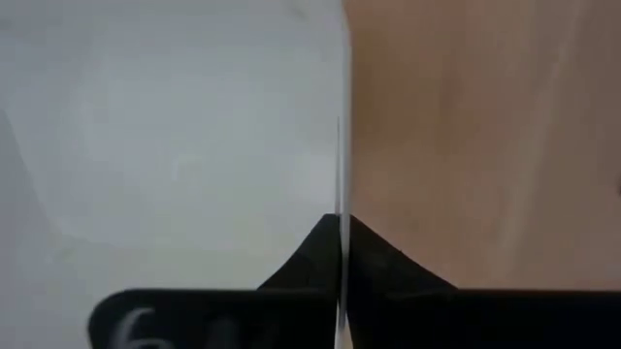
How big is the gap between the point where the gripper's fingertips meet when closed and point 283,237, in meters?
0.07

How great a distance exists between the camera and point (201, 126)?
15.9cm

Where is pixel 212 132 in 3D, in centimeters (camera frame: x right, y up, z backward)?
(-5.1, 2.3, -16.0)

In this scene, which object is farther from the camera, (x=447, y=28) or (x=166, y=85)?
(x=166, y=85)

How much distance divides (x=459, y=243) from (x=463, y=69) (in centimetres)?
8.8

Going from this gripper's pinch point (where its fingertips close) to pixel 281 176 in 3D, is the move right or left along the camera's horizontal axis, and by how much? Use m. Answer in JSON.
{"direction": "left", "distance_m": 0.026}

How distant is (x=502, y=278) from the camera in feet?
0.55

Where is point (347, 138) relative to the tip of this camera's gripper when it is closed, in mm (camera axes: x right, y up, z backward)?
(7, 38, -42)

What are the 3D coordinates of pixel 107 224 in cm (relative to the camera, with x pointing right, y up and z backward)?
(-12.3, -2.8, -18.6)

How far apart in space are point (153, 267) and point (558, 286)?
0.757 ft

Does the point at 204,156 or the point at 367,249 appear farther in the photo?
the point at 204,156

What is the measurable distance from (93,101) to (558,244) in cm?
24.9

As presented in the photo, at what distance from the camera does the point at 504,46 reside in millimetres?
128

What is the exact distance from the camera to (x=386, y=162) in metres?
0.15

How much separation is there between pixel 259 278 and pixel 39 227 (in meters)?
0.14

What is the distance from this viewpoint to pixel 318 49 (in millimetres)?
140

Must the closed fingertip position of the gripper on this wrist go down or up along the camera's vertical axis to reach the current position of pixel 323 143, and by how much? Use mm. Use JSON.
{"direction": "up", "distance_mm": 36}

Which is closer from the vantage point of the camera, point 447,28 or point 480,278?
point 447,28

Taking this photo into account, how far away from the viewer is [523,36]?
12.6 centimetres

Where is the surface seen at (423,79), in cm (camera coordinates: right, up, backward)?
(4.9, 4.3, -13.7)

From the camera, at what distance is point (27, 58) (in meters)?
0.16

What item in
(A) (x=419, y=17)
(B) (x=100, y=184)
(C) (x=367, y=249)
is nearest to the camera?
(C) (x=367, y=249)

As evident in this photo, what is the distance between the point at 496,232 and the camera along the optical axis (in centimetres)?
15.9

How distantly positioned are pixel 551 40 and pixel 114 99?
201 mm

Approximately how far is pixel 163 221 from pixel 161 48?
0.09 m

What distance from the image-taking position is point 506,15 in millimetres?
124

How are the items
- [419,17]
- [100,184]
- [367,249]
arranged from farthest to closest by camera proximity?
[100,184] → [419,17] → [367,249]
